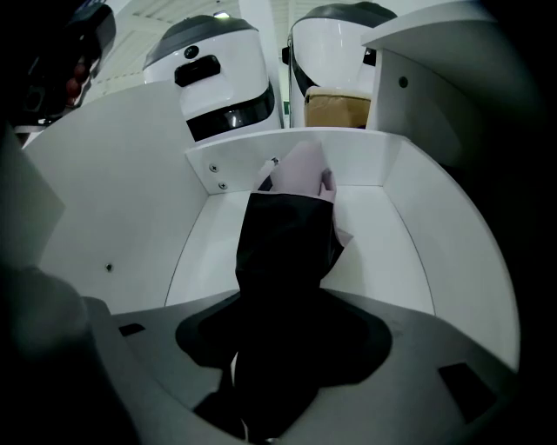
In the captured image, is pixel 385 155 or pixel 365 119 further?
pixel 365 119

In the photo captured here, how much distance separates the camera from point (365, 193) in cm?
16.0

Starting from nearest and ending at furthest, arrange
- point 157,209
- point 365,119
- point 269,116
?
point 157,209
point 365,119
point 269,116

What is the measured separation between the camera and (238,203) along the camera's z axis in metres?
0.174

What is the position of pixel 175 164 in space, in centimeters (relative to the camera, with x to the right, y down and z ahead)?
(-13.0, -7.3, 12.9)

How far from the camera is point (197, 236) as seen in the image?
0.496 feet

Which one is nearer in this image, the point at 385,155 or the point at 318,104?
the point at 385,155

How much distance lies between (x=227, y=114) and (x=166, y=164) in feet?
1.617

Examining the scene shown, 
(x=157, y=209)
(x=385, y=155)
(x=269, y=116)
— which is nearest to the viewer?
(x=157, y=209)

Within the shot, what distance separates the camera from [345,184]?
0.564ft

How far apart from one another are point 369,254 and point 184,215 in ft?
0.718

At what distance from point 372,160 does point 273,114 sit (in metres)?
0.576

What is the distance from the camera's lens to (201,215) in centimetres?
17.4

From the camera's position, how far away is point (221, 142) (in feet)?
0.444

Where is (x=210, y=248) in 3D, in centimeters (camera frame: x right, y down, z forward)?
(-8.0, 2.8, 13.8)

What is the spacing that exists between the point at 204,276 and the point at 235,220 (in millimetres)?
74

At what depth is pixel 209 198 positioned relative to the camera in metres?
0.194

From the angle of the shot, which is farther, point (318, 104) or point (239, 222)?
point (318, 104)

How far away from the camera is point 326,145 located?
0.136 m

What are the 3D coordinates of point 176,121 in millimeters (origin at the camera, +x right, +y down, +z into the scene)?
(-134, -132, 116)

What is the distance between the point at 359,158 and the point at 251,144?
0.136m

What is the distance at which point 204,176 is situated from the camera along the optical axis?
17.2 centimetres

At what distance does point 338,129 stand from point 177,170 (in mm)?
200
